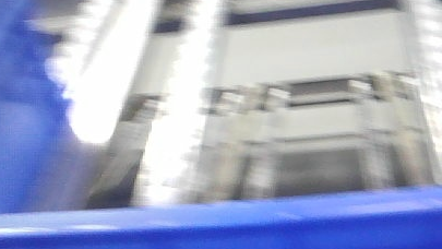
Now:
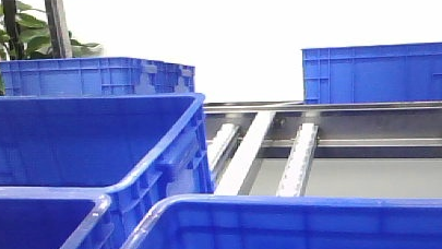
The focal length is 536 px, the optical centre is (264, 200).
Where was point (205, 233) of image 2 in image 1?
out of view
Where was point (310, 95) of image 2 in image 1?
out of view
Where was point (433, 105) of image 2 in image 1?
out of view
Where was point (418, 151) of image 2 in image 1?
[362, 5]
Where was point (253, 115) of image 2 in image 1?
out of view
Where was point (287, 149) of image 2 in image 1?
[191, 22]
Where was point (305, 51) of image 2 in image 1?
out of view
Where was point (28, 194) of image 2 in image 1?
out of view
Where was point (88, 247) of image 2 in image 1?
out of view
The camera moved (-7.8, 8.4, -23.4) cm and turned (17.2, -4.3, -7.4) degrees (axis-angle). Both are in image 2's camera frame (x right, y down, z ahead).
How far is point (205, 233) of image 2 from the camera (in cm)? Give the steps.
Same point in image 1: out of view, so can't triangulate
Depth ≈ 53.1 cm
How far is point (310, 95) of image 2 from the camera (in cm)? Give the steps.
Same point in image 1: out of view, so can't triangulate
Depth ≈ 152.0 cm
